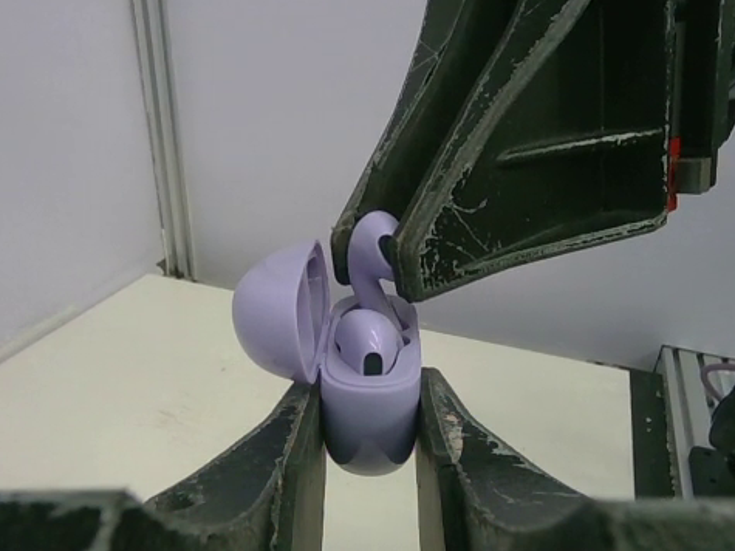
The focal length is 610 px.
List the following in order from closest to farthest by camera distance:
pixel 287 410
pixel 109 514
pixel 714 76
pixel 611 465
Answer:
pixel 109 514 < pixel 287 410 < pixel 714 76 < pixel 611 465

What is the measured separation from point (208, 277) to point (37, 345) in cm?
30.6

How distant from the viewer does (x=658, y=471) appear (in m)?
0.58

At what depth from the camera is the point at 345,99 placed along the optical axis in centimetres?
79.5

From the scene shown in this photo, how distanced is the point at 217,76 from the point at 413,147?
772mm

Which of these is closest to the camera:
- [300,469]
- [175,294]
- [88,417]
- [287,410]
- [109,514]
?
[109,514]

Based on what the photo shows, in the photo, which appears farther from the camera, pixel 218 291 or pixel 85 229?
pixel 218 291

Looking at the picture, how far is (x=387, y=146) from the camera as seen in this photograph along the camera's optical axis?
145 mm

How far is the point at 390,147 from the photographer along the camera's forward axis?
14.4cm

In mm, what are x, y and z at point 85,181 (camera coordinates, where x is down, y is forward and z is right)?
(-121, 795, -366)

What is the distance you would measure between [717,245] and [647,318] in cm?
12.3

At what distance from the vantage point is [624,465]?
0.58 m

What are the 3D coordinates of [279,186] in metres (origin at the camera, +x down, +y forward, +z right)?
(-0.128, 0.881, -0.127)

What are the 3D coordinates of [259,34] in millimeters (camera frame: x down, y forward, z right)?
(-313, 801, -141)

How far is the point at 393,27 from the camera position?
738 millimetres

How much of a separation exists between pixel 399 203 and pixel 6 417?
62.6 centimetres

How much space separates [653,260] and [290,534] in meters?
0.76

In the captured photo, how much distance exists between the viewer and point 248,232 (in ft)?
3.06

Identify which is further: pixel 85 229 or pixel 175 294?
pixel 175 294

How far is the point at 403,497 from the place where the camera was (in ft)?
1.75

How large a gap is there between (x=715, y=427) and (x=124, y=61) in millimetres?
815

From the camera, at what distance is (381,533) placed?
49.5cm

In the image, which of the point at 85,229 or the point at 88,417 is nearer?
the point at 88,417
